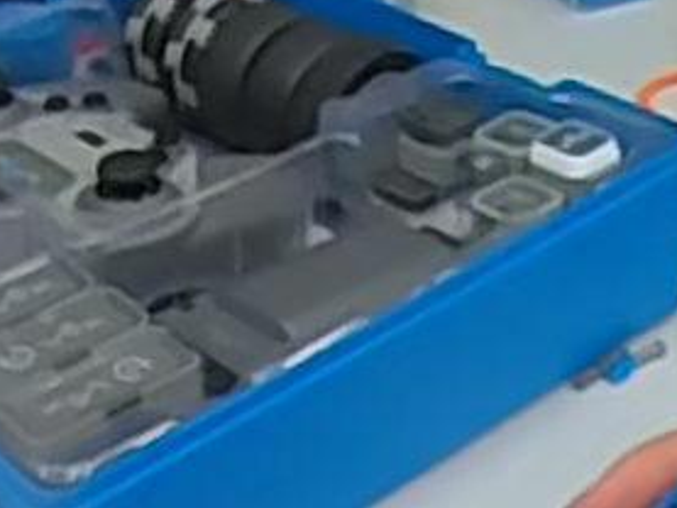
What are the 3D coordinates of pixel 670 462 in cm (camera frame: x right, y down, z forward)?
(6.2, 3.9, 31.7)

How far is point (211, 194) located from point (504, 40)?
29.2 cm

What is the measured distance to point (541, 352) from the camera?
55.0 centimetres

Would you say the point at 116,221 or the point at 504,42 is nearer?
the point at 116,221

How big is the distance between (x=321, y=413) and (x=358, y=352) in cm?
2.0

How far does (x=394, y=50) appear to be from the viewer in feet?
2.056

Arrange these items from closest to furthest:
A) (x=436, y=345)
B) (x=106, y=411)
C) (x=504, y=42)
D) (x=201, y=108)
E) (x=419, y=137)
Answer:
1. (x=106, y=411)
2. (x=436, y=345)
3. (x=419, y=137)
4. (x=201, y=108)
5. (x=504, y=42)

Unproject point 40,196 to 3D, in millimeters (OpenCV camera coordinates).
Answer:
(-97, -19, 556)

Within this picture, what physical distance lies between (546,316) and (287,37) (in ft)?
0.536

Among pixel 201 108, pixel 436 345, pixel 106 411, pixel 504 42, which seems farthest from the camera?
pixel 504 42

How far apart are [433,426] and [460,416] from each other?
0.038 feet

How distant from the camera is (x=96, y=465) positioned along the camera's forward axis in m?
0.438

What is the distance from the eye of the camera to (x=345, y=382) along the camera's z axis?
0.489m

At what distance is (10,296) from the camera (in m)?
0.490

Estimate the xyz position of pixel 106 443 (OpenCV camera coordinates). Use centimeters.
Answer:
(-6.0, 4.9, 44.4)

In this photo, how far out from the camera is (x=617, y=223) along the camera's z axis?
1.785ft

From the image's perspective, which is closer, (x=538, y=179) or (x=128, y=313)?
(x=128, y=313)

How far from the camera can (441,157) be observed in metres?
0.574

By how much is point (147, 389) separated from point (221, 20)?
0.243 m

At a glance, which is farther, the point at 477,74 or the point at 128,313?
the point at 477,74

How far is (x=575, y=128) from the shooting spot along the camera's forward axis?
1.822ft

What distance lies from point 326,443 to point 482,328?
0.063 meters

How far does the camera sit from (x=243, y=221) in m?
0.574
